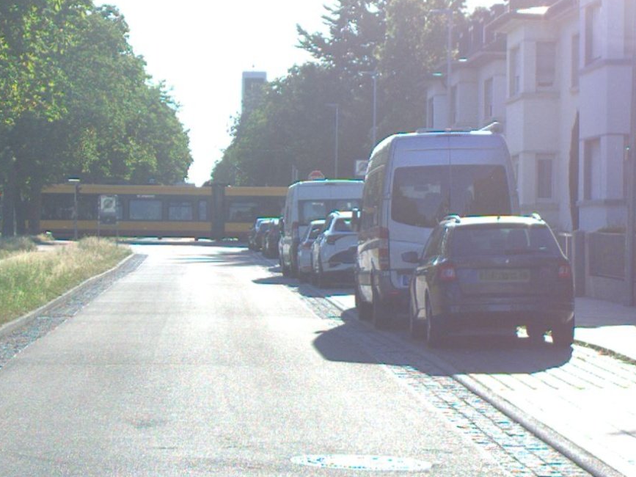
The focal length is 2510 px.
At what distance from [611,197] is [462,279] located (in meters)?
31.1

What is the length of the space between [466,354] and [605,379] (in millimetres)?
4211

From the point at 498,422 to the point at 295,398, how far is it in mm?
2260

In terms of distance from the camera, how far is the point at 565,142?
69.8m

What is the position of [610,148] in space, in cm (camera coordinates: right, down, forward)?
(675, -206, 5830)

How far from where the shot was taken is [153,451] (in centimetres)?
1597

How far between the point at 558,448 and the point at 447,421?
2.01 m

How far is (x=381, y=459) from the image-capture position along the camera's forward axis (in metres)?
15.9

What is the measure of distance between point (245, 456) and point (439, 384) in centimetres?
807

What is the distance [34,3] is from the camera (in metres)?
47.3

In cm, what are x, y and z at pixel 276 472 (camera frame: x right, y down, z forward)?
(-24, 137, 1481)

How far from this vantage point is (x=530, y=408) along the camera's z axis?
67.5 ft

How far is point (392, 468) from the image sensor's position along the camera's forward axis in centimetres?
1528

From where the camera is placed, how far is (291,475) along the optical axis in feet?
48.2

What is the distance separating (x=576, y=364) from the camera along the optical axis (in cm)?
2684

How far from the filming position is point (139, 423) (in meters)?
18.1

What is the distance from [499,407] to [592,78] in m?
47.7

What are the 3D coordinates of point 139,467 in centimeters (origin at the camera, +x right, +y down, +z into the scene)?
(-106, 135, 1494)
